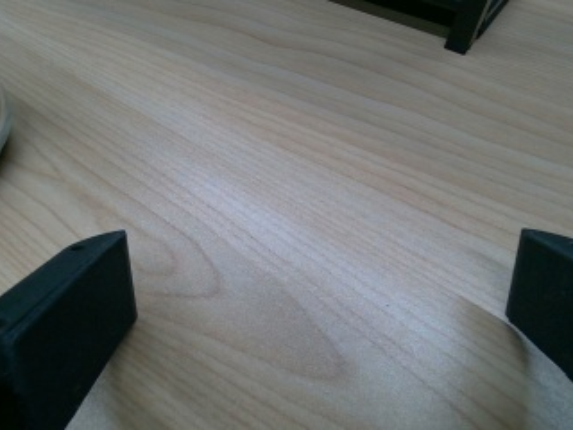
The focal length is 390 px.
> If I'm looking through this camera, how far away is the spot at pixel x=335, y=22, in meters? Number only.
0.251
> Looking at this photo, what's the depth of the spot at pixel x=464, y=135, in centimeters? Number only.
18.7
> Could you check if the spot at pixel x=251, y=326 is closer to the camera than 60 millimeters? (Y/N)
N
